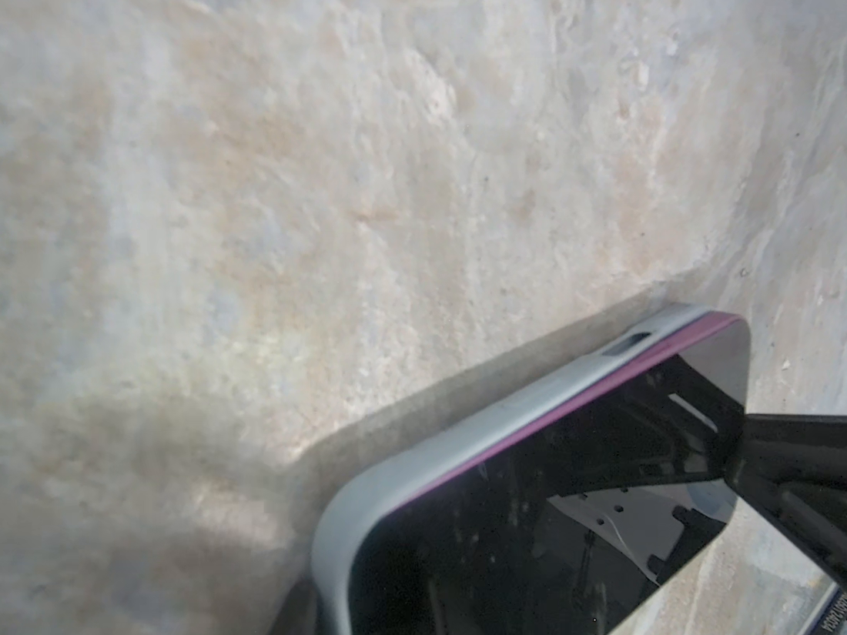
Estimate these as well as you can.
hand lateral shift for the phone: right 40 mm
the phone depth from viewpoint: 116 mm
